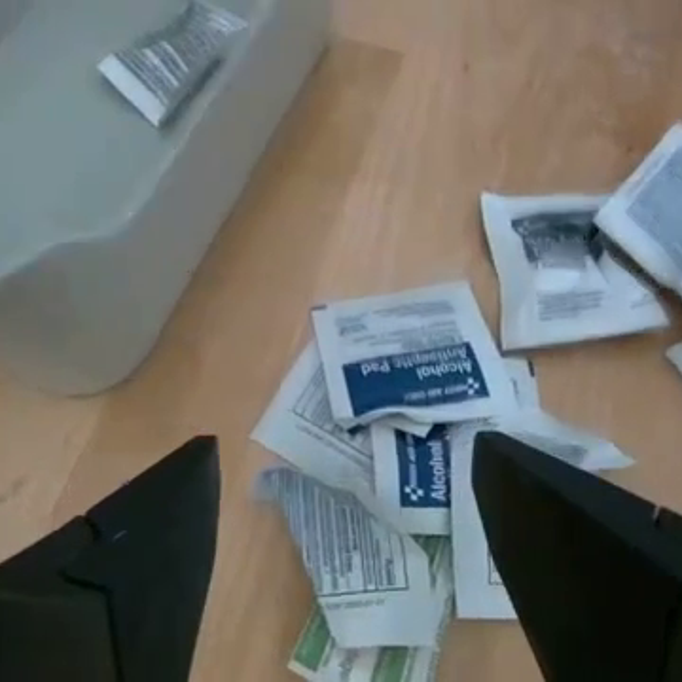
1. Determine whether the gripper is lined up with the blue-printed pad packet @ (410, 360) to a tolerance of 0.61 in. True or false?
false
